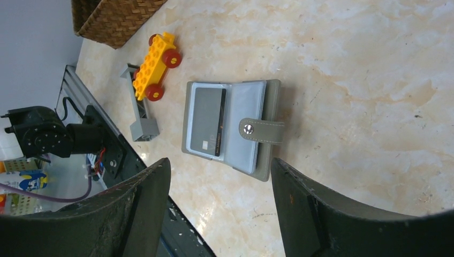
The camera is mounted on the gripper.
Q: What's the range from the camera to the dark grey credit card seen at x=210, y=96? Reply in plain English.
A: Its depth is about 30.0 centimeters.
Q: What's the horizontal offset of the dark grey credit card from the tool tip in this view? Reply in plain English.
A: 1.7 centimeters to the left or so.
